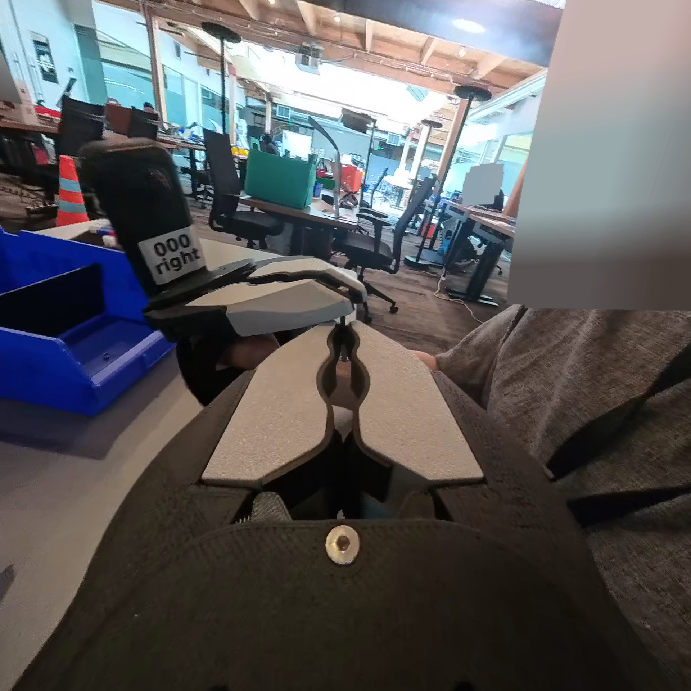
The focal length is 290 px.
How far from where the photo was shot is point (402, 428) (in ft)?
0.246

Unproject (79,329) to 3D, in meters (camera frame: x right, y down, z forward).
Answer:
(-0.372, -0.022, 0.405)

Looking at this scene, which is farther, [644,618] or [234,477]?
[644,618]

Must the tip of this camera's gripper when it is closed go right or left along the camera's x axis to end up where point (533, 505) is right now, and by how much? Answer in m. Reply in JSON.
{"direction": "right", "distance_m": 0.039}

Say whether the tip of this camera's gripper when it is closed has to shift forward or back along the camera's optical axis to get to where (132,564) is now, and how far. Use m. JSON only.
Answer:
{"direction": "back", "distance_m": 0.093}

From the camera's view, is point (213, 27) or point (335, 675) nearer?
point (335, 675)

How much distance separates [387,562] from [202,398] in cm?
15.1

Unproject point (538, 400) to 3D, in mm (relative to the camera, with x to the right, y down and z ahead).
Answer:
(155, 44, 233)

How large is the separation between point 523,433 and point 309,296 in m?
0.215

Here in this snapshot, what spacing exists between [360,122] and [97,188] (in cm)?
295.3

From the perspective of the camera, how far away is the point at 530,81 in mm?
4555

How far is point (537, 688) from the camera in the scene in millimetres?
36

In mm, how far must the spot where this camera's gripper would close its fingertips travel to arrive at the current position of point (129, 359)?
284

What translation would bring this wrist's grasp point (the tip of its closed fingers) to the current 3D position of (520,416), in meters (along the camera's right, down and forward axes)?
(0.146, 0.069, 0.098)

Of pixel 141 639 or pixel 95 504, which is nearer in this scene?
pixel 141 639

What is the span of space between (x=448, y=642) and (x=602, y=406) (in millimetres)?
209

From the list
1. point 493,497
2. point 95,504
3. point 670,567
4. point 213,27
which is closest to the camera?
point 493,497

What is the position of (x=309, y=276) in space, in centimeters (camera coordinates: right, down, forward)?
(-1.7, -3.3, 14.0)

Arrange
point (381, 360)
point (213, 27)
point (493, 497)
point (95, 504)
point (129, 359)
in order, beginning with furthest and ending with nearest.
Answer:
point (213, 27)
point (129, 359)
point (95, 504)
point (381, 360)
point (493, 497)

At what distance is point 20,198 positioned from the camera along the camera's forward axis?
3.009 meters

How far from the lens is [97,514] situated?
230 millimetres

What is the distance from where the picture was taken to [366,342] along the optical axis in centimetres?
10.9

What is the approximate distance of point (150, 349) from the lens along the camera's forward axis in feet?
1.122

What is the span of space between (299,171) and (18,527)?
2.010 m

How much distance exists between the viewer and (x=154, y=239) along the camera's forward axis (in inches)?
7.25

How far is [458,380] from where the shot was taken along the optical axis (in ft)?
1.105

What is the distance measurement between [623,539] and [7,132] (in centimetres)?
350.9
